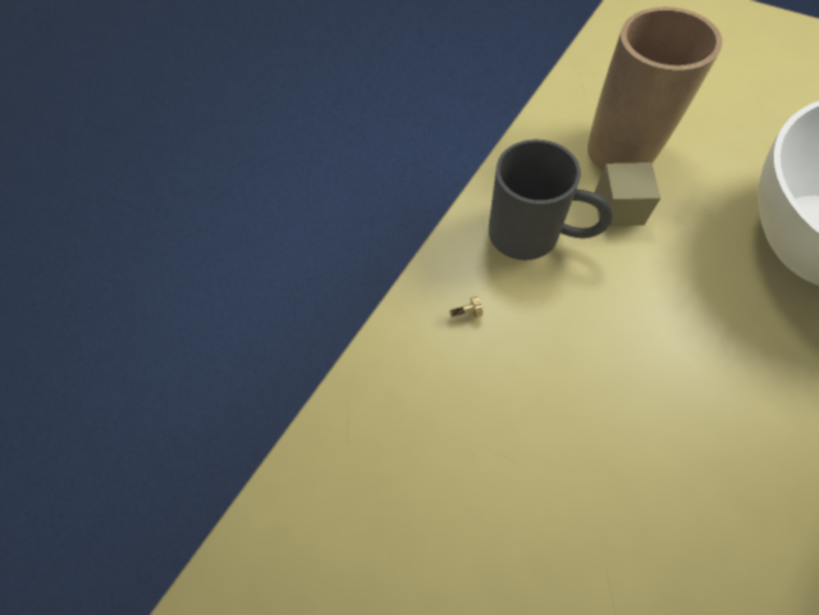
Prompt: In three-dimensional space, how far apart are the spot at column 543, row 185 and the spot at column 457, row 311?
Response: approx. 6 in

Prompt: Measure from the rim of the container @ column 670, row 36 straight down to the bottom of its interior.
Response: approx. 5 in

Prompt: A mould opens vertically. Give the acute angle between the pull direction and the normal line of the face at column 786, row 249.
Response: approx. 63 degrees

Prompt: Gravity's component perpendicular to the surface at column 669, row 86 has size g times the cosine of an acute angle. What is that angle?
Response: approx. 90 degrees

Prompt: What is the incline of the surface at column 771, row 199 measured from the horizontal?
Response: approx. 78 degrees

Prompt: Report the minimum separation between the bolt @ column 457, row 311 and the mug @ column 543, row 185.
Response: approx. 2 in

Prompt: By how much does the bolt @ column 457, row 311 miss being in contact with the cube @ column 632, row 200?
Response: approx. 6 in

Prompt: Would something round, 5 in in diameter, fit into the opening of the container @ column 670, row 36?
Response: no

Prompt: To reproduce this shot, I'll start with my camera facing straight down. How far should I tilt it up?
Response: approx. 27 degrees

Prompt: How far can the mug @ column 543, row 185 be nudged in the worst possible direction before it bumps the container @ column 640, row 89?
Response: approx. 3 in

